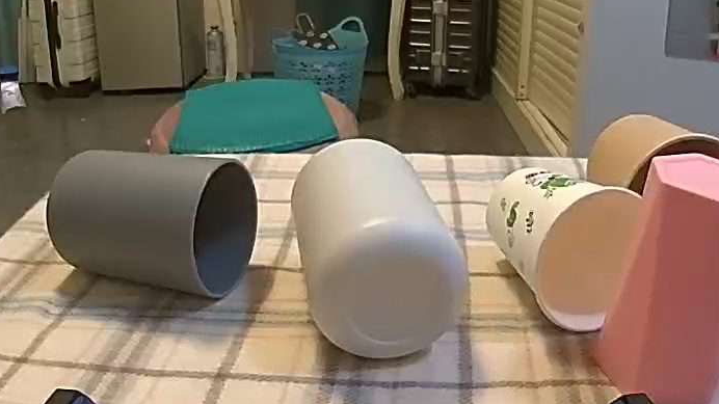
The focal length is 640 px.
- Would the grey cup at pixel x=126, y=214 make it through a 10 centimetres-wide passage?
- yes
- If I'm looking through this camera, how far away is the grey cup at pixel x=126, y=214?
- approx. 30.1 centimetres
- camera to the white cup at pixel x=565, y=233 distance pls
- approx. 27.3 centimetres
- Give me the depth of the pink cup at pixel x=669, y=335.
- approx. 22.9 centimetres
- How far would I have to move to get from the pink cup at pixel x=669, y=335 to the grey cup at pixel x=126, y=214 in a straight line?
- approx. 25.3 centimetres
